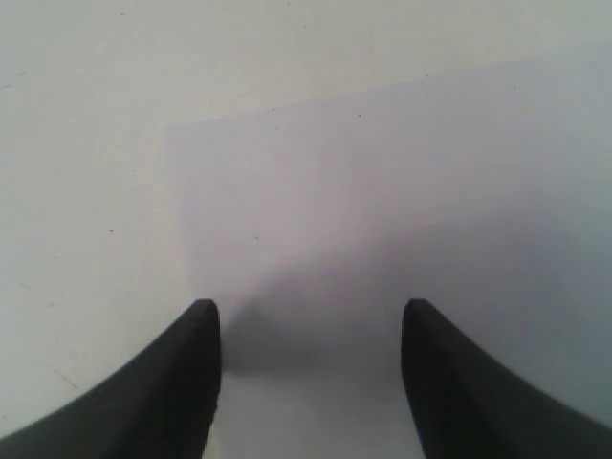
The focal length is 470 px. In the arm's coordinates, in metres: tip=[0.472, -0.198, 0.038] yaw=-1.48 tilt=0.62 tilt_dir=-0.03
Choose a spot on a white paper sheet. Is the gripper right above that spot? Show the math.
White paper sheet: pixel (382, 220)
Spot straight below the gripper: (307, 333)
Error right in the image ≈ 0.022 m
Error up in the image ≈ 0.032 m
Image right, in the arm's axes = (cos(yaw), sin(yaw)) = (cos(-1.48), sin(-1.48)) = (0.091, -0.996)
Image up, in the arm's axes = (-sin(yaw), cos(yaw)) = (0.996, 0.091)
Move = error right × image right + error up × image up = 0.022 × (0.091, -0.996) + 0.032 × (0.996, 0.091) = (0.034, -0.019) m
Goal = tip + move = (0.472, -0.198) + (0.034, -0.019) = (0.506, -0.217) m
Length of the move = √(0.034² + (-0.019)²) = 0.039 m
Lined up (within 0.02 m)? 0.039 ≥ 0.02, so no
